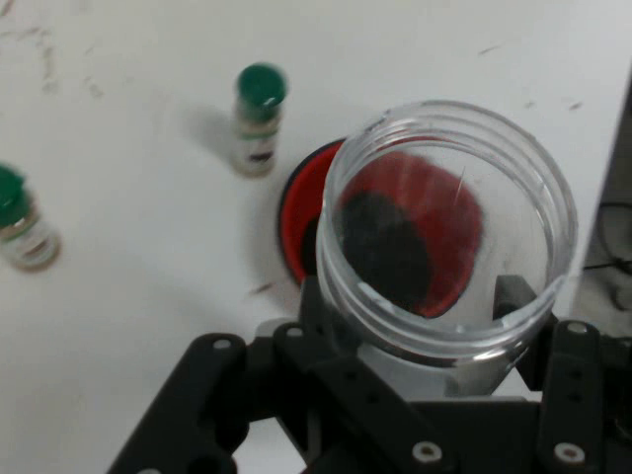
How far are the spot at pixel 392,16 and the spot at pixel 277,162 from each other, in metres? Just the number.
0.207
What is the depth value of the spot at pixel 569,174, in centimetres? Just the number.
55.2
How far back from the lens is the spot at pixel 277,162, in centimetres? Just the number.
52.0
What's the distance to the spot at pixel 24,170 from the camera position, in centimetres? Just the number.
48.6
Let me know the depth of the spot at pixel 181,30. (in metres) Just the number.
0.560
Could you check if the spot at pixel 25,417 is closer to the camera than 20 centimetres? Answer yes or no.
No.
